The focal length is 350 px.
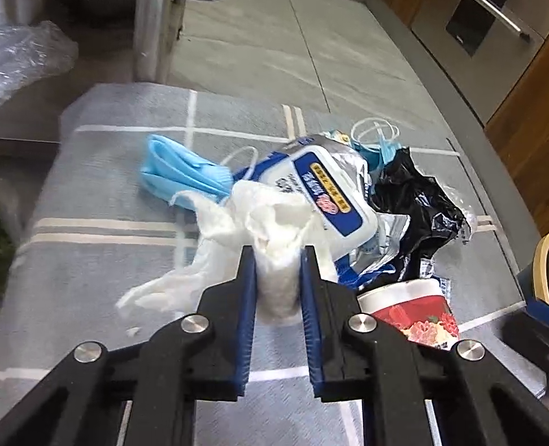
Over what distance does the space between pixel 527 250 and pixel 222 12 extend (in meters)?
1.179

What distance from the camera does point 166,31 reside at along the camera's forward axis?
1.099ft

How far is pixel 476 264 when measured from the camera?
0.355 metres

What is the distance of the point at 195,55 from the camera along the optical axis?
82.9 cm

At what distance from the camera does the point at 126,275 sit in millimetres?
247

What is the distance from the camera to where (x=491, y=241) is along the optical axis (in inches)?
14.99

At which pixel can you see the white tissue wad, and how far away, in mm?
(278, 235), 127 mm

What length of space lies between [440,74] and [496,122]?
12.75 inches

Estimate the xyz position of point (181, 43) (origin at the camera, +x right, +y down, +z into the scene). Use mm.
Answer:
(-265, -491, 846)

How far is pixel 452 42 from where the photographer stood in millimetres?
916

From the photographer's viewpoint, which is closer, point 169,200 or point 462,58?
point 169,200

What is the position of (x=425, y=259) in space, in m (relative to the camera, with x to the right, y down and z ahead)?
(0.128, 0.034, 0.277)

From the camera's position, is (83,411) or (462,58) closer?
(83,411)

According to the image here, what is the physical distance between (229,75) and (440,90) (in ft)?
2.330

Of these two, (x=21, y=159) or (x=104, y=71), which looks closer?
(x=21, y=159)

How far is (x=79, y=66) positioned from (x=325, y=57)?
0.752 metres

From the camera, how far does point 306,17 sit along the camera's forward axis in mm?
1172

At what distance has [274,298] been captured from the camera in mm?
115
